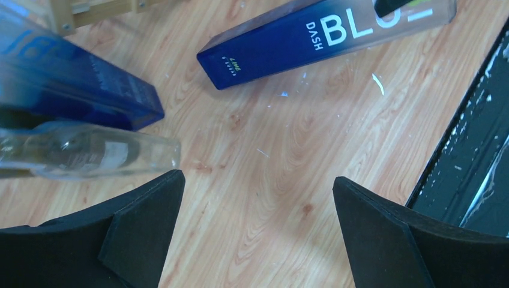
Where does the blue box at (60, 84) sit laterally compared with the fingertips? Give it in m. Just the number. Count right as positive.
-0.188
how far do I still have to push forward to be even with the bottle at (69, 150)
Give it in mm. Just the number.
51
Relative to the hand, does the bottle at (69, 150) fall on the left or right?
left
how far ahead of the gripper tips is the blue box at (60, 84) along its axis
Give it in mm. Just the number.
114
